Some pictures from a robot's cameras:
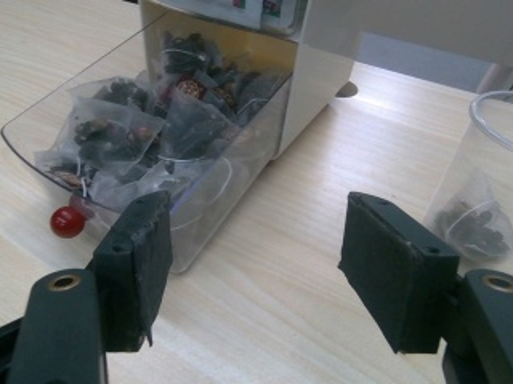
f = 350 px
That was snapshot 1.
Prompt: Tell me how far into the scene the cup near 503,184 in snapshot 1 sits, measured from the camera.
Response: The depth is 6.8 in.

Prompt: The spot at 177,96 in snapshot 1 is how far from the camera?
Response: Estimated at 8.7 in.

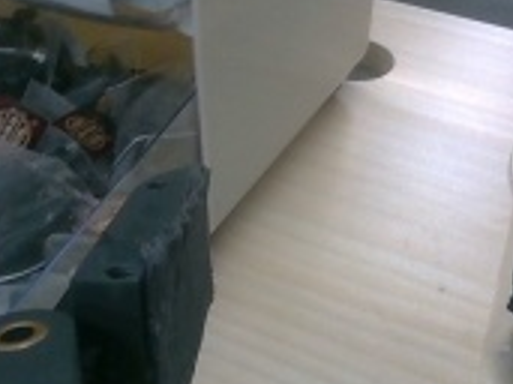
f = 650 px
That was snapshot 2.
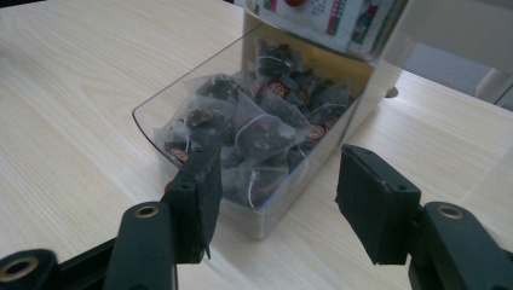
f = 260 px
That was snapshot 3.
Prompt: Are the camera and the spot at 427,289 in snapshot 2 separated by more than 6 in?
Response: Yes

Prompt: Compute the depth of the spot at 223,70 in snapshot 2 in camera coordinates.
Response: Its depth is about 8.2 in.

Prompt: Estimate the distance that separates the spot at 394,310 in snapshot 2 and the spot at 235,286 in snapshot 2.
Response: Best guess: 2.4 in.

